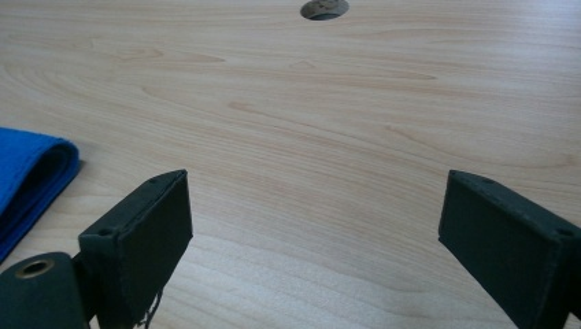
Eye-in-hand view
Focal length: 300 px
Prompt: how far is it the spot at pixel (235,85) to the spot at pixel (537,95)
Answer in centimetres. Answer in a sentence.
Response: A straight line from the spot at pixel (235,85) to the spot at pixel (537,95) would be 21.3 cm long.

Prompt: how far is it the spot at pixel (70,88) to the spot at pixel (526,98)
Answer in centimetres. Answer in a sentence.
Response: A straight line from the spot at pixel (70,88) to the spot at pixel (526,98) would be 37.1 cm long.

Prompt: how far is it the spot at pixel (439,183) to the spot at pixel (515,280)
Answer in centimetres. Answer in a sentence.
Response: A straight line from the spot at pixel (439,183) to the spot at pixel (515,280) would be 10.1 cm long.

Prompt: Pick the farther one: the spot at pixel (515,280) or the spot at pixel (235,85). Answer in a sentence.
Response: Depth comparison of the spot at pixel (515,280) and the spot at pixel (235,85): the farther is the spot at pixel (235,85).

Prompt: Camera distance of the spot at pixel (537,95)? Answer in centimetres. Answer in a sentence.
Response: The spot at pixel (537,95) lies at roughly 19.1 cm from the camera.

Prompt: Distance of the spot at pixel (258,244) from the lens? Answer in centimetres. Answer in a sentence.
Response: The range from the camera to the spot at pixel (258,244) is 15.5 cm.

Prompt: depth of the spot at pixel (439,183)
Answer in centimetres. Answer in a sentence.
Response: The spot at pixel (439,183) is at a depth of 16.2 cm.

